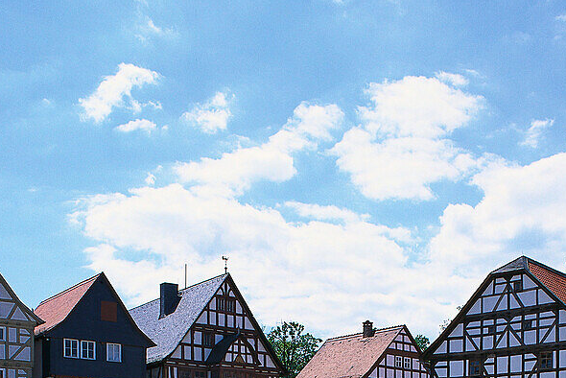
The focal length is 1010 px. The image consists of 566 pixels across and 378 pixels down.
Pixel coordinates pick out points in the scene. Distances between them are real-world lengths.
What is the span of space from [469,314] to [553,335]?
5.61m

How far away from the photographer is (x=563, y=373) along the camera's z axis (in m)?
47.7

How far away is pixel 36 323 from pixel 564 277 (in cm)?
2798

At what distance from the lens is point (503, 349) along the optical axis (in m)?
50.9

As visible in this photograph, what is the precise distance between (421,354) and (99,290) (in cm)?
2271

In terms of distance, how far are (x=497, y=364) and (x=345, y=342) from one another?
20.4 m

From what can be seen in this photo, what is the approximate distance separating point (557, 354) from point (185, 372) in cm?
2130

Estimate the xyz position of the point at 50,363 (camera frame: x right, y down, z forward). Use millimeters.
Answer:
(-11975, 9008, 52979)

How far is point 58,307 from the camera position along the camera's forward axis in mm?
57078

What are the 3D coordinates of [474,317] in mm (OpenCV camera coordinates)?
(10158, 6807, 52753)

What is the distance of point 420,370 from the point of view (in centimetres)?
6732

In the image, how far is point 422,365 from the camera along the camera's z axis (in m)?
67.7

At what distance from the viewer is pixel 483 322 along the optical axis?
52.3 metres

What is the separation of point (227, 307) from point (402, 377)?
44.0ft

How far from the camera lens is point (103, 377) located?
54379 mm

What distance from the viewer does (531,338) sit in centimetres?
4959

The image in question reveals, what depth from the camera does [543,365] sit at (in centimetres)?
4889

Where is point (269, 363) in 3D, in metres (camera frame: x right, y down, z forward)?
(-0.82, 10.47, 60.56)
